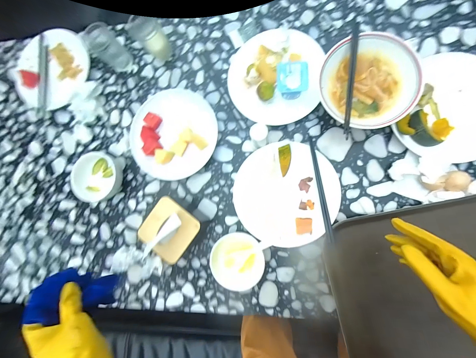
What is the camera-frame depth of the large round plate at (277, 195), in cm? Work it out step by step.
Opposite edges: (232, 194), (341, 194)
Actual size parallel to the image plane ≈ 24.5 cm
Apparent size = 341 − 232 = 109 px
Focal length ≈ 220 px
Distance from the camera = focal length × actual size / apparent size = 220 × 24.5 / 109 = 49.4 cm
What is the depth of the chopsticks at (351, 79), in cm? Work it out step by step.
Opposite edges: (356, 22), (345, 134)
Actual size parallel to the image plane ≈ 22.3 cm
Apparent size = √((356 − 345)² + (134 − 22)²) = 113 px
Distance from the camera = focal length × actual size / apparent size = 220 × 22.3 / 113 = 43.4 cm
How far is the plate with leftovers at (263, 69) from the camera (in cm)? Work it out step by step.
Opposite edges: (227, 76), (319, 76)
Actual size parallel to the image plane ≈ 20.8 cm
Apparent size = 319 − 227 = 92 px
Distance from the camera = focal length × actual size / apparent size = 220 × 20.8 / 92 = 49.7 cm
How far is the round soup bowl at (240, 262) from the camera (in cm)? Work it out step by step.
Opposite edges: (237, 232), (237, 292)
Actual size parallel to the image plane ≈ 13.4 cm
Apparent size = 292 − 232 = 60 px
Distance from the camera = focal length × actual size / apparent size = 220 × 13.4 / 60 = 49.1 cm
